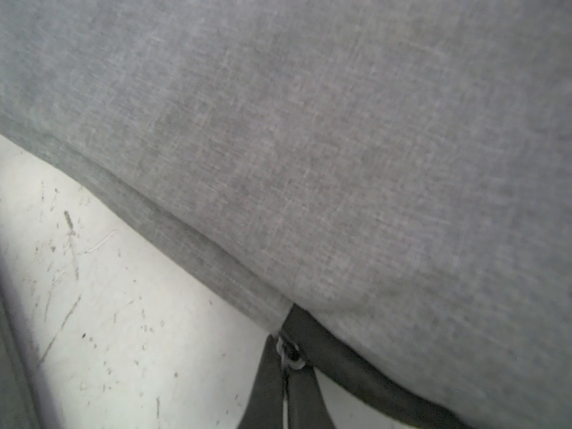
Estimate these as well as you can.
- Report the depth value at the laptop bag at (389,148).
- ~7.1 cm
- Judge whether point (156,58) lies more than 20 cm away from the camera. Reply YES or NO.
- NO
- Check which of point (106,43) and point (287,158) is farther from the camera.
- point (106,43)
